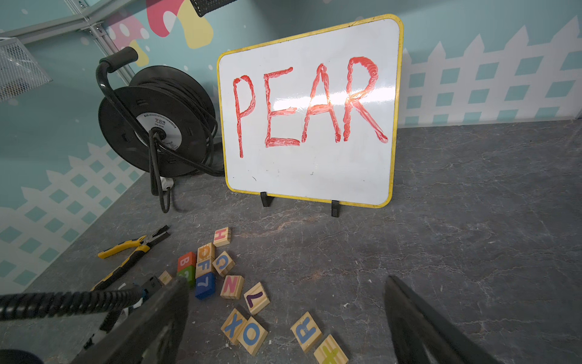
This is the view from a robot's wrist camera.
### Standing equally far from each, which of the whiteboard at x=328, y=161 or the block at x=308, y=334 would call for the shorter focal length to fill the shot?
The whiteboard.

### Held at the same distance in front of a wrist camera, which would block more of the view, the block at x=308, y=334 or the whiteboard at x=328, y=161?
The whiteboard.

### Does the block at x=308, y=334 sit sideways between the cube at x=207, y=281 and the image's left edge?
No.

